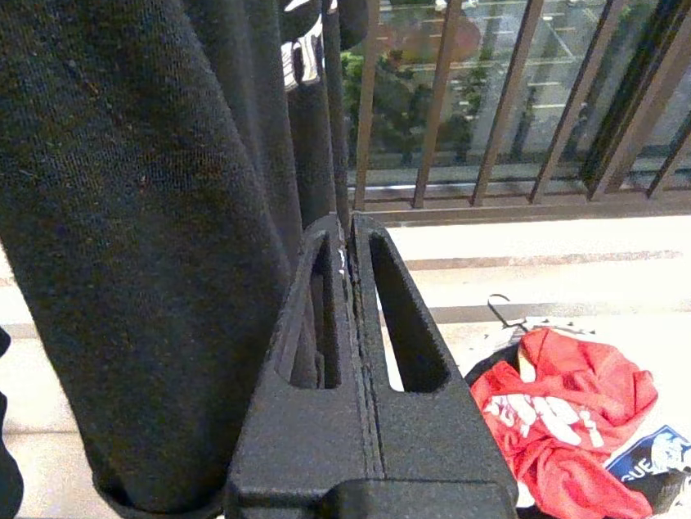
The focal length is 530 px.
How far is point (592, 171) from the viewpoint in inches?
45.91

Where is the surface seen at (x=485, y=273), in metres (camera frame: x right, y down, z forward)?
(0.312, 0.028, 1.243)

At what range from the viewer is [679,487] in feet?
2.652

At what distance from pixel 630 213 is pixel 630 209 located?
15mm

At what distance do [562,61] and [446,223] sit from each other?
0.378 meters

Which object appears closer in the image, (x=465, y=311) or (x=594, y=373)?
(x=594, y=373)

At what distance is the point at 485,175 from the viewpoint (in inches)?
44.96

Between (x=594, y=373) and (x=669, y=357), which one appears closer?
(x=594, y=373)

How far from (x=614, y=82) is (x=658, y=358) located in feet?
2.144

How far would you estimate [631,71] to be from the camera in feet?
3.290

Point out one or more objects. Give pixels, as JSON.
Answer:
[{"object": "hanging black cloth", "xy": [141, 198]}]

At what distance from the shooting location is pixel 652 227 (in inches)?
47.57

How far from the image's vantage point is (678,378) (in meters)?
1.268

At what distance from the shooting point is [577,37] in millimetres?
933

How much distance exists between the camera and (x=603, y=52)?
95.0 centimetres

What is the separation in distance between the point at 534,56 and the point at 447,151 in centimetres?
23.0

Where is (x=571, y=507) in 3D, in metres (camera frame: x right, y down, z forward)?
(0.320, 0.353, 0.800)
